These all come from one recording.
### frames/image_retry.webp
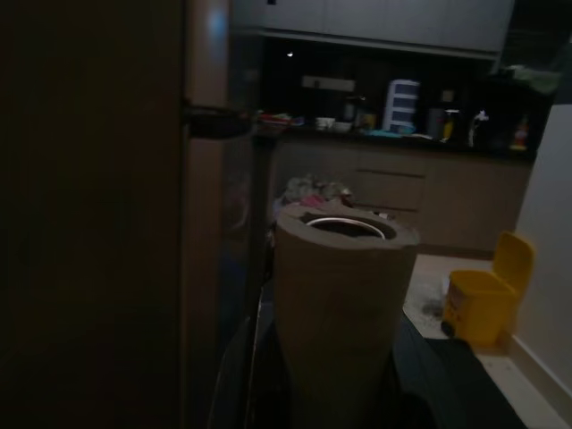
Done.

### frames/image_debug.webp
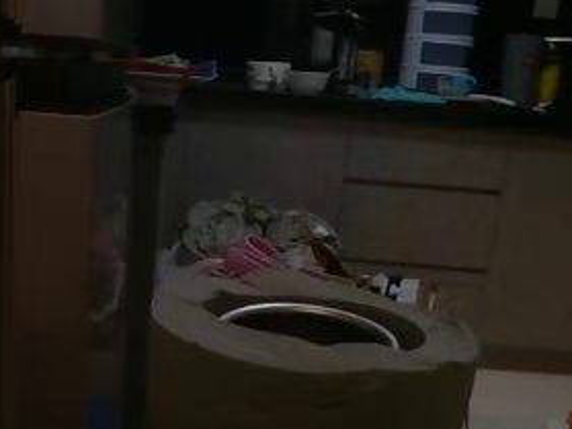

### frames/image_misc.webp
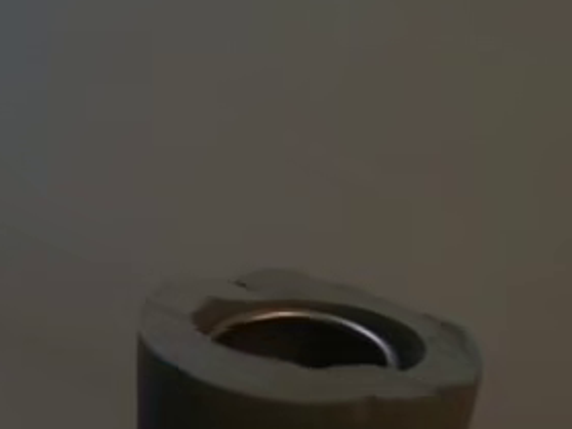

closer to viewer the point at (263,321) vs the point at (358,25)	the point at (263,321)
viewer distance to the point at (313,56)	35 in
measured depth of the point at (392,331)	3 in
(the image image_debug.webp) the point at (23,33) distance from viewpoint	19 in
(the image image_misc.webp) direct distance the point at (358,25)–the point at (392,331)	33 in
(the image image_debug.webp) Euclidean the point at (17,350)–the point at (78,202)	4 in
